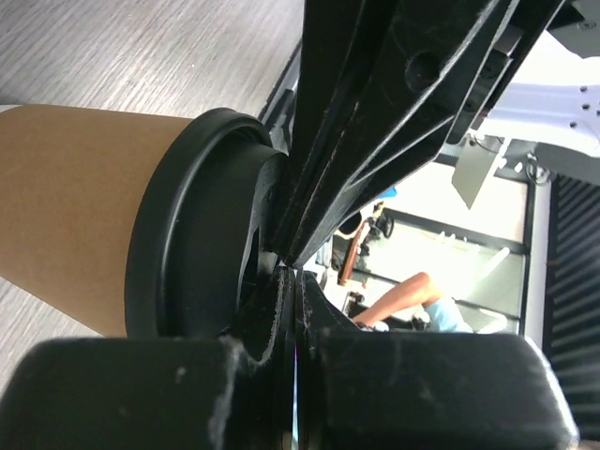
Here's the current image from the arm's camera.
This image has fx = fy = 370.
Q: What is the Euclidean distance between point (300, 338) and point (583, 292) (centimeters)? A rough figure will do.
A: 461cm
Q: What is the Euclidean distance between point (489, 295) and point (247, 432) (centimeters)? A rough figure will do.
A: 470cm
Q: What is the Euclidean distance between point (499, 157) and point (215, 180) (centimeters)? A rough figure will do.
A: 108cm
Q: Point (247, 432) or point (300, 338): which one is nearer the camera?
A: point (247, 432)
Q: Tell me the distance between the camera and point (583, 292). Give it in centimeters. A rough figure will do.
A: 365cm
Q: In terms of distance from the camera, by what margin does point (489, 295) exceed point (215, 180) (centimeters)? A rough figure will do.
A: 405cm
